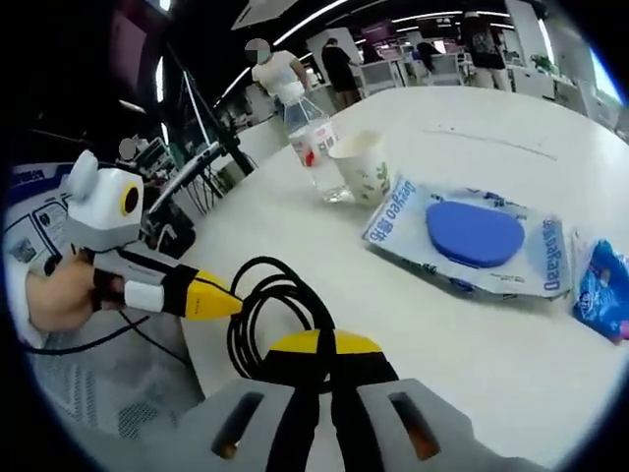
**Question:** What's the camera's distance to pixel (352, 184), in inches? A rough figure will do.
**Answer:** 9

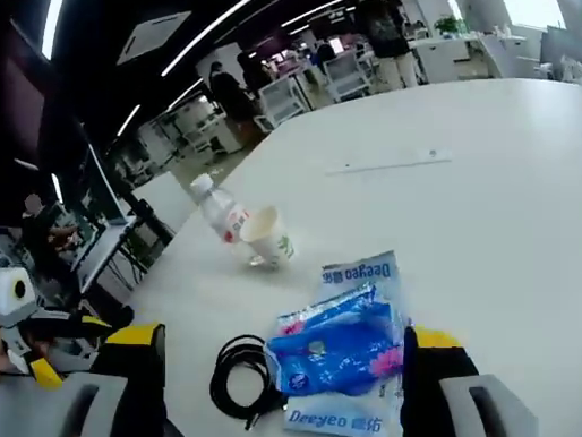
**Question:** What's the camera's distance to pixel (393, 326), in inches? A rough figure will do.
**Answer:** 8

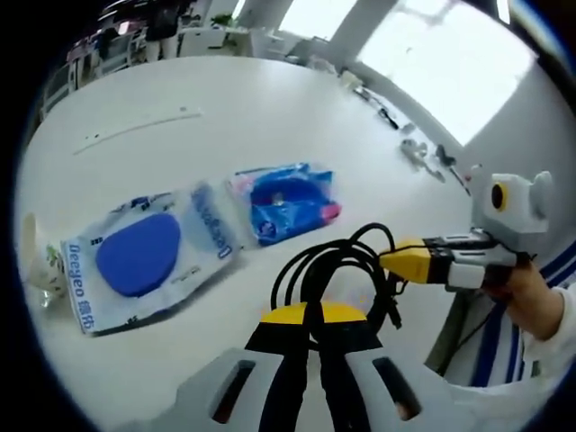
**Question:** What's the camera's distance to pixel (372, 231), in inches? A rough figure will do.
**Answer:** 12

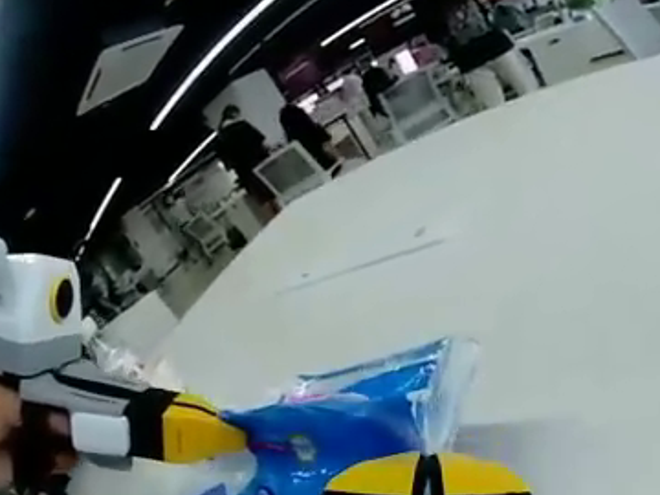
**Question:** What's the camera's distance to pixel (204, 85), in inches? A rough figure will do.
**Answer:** 211

